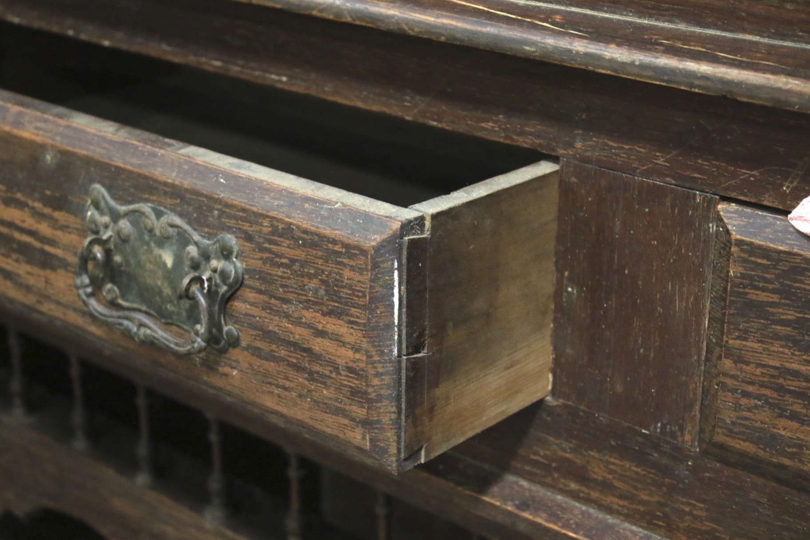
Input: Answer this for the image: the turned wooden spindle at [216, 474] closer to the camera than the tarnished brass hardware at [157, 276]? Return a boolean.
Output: false
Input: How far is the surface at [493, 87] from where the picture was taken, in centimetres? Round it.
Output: ~68 cm
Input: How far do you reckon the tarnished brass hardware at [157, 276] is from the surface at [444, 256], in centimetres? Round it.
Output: ~14 cm
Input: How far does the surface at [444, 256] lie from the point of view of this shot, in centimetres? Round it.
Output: ~63 cm
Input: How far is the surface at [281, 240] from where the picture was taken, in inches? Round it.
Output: ~25 in
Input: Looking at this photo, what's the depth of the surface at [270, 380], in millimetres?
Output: ~678 mm
